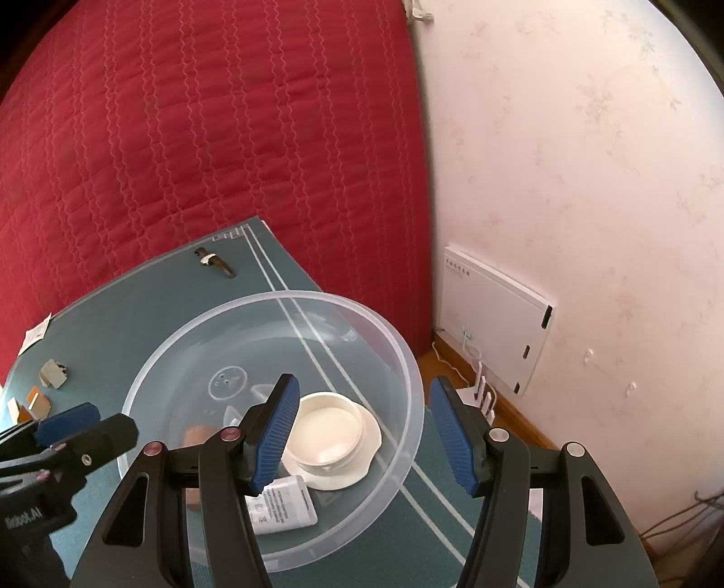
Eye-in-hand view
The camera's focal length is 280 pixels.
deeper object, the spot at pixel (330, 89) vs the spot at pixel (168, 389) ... the spot at pixel (330, 89)
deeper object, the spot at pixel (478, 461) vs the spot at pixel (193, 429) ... the spot at pixel (193, 429)
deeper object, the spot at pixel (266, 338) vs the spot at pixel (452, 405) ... the spot at pixel (266, 338)
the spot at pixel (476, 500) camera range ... 0.122 metres
